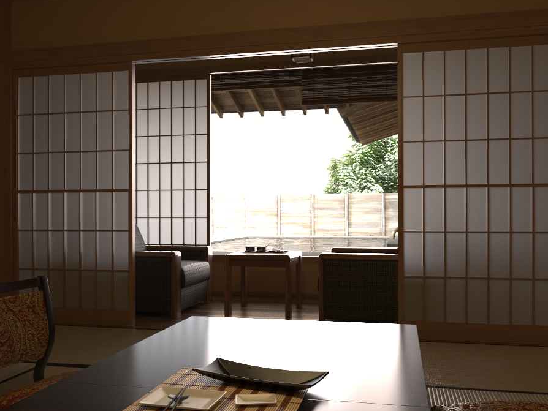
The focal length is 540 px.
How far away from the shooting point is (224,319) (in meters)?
2.39

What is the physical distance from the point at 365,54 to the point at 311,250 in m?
2.88

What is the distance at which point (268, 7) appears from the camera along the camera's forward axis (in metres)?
3.76

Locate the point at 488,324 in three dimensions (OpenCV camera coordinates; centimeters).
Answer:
(137, 76, 342)

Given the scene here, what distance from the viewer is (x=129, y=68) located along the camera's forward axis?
158 inches

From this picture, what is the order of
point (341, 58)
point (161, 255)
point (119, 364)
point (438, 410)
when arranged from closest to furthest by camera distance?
point (119, 364)
point (438, 410)
point (161, 255)
point (341, 58)

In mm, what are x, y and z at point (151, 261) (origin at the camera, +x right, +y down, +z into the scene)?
(-970, 441, 4304)

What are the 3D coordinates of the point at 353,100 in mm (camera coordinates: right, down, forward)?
(788, -1037, 5352)

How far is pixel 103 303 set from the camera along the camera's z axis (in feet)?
22.5

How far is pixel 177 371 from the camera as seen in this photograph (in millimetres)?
1594

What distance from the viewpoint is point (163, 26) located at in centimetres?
393

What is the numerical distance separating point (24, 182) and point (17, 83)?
3885 millimetres

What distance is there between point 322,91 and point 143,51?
2052 millimetres

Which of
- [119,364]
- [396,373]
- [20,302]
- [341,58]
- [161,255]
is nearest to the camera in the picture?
[396,373]

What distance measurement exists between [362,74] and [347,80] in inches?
6.1

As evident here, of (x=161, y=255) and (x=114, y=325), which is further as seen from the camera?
(x=161, y=255)

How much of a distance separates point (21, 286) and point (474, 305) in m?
5.12

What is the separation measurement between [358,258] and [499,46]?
1.69 m

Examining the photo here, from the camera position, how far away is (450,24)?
3.47m

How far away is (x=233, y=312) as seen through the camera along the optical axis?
4561mm

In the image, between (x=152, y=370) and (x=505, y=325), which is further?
(x=505, y=325)

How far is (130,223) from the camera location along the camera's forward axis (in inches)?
157
